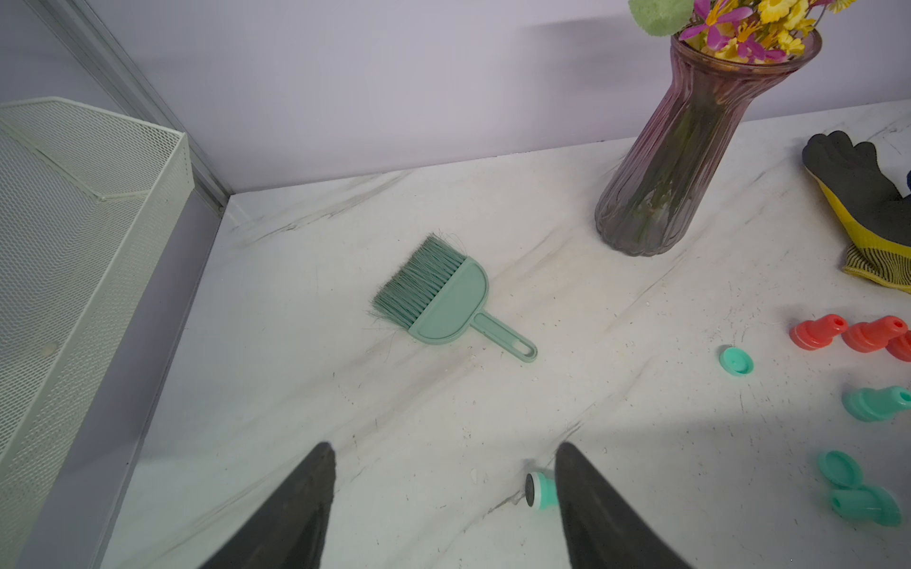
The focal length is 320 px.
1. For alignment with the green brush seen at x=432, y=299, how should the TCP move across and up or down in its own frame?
left: 2cm; down: 11cm
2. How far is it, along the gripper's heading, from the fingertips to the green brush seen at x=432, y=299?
27cm
